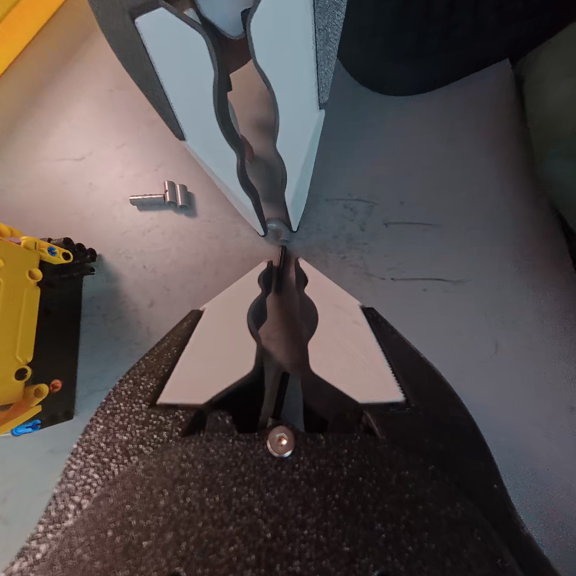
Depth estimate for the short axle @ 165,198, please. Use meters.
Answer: Around 0.164 m.
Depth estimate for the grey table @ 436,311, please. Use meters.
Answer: Around 0.143 m.
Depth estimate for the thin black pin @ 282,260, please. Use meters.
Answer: Around 0.153 m.
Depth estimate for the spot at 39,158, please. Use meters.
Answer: Around 0.185 m.
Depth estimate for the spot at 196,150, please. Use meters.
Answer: Around 0.119 m.
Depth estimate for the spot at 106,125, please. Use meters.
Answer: Around 0.189 m.
